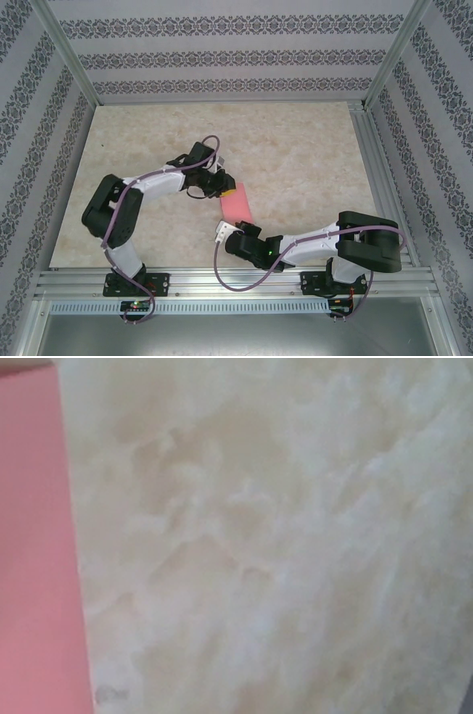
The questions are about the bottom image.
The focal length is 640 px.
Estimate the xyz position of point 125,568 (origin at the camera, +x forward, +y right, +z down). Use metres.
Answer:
(0.165, -0.029, 0.008)

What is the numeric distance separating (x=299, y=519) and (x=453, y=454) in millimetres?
141

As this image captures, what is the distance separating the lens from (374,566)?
0.995 ft

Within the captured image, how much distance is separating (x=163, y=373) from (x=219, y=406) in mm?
26

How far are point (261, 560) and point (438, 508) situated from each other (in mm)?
161

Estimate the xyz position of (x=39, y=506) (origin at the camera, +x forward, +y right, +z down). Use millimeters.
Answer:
(131, -41, -6)

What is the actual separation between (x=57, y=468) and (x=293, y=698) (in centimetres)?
18.0

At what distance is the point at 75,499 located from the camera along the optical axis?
0.474ft

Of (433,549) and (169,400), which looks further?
(433,549)

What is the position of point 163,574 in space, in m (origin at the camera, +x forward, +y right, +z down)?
(0.179, -0.021, 0.011)

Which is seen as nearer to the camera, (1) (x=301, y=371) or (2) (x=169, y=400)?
(2) (x=169, y=400)

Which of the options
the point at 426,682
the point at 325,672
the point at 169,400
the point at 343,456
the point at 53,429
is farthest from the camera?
the point at 426,682

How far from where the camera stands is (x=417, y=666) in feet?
1.36

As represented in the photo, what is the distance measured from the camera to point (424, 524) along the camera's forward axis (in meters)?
0.34

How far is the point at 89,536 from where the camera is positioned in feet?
0.50

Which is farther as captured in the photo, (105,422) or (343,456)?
(343,456)

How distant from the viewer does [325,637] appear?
28.5cm

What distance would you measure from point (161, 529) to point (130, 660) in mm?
39

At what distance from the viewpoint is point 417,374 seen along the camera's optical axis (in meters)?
0.28

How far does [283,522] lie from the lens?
22.6 cm

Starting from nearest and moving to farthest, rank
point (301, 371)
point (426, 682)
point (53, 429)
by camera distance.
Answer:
point (53, 429)
point (301, 371)
point (426, 682)

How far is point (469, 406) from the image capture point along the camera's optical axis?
0.34 m

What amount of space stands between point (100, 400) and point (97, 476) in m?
0.02
